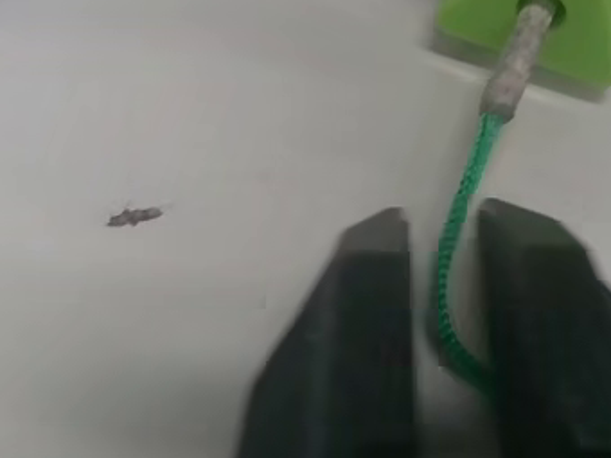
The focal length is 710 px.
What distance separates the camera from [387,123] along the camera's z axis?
0.363 ft

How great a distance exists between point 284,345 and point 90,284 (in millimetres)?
41

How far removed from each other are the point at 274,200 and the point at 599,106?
56 millimetres

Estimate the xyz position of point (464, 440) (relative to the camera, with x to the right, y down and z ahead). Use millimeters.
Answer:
(19, 25, 84)

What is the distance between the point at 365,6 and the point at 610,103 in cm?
4.5

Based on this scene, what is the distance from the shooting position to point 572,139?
10.9 cm

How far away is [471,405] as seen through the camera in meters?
0.086

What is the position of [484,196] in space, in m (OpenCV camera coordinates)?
(0.027, -0.005, 0.104)

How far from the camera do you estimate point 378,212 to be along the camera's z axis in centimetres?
9.8

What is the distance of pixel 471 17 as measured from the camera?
107 mm

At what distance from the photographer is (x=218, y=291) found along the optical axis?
0.324 feet

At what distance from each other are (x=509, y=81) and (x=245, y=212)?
43mm

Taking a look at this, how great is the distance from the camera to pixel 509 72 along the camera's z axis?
10.1 cm

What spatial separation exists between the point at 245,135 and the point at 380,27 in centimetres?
3.1

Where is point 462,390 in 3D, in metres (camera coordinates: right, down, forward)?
(0.019, 0.020, 0.087)

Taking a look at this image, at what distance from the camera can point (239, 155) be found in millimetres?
109

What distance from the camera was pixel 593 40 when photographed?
0.102m

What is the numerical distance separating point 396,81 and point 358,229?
3.3cm
